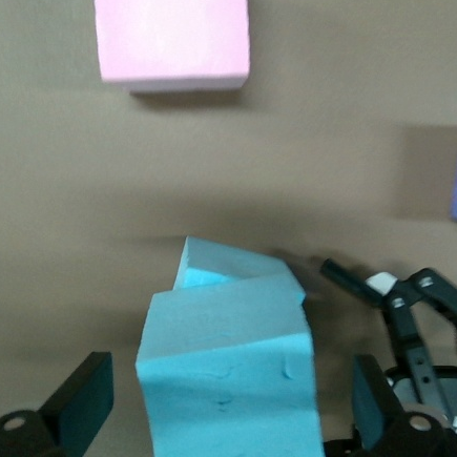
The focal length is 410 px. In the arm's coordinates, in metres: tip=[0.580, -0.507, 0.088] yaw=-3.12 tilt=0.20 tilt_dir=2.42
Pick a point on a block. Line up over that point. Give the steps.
Block: pixel (170, 9)
Where the gripper would land: (234, 363)
Gap right in the image ~ -0.018 m
Gap up in the image ~ 0.140 m
Image right, in the arm's axes = (cos(yaw), sin(yaw)) = (cos(-3.12), sin(-3.12)) = (-1.000, -0.022)
Image up, in the arm's axes = (-sin(yaw), cos(yaw)) = (0.022, -1.000)
Move = gap right * image right + gap up * image up = -0.018 * (-1.000, -0.022) + 0.140 * (0.022, -1.000) = (0.021, -0.140) m
Goal = tip + move = (0.580, -0.507) + (0.021, -0.140) = (0.601, -0.647) m
Distance to move = sqrt(0.021**2 + (-0.140)**2) = 0.142 m
Lined up before the move (within 0.02 m)? 0.142 >= 0.02, so no
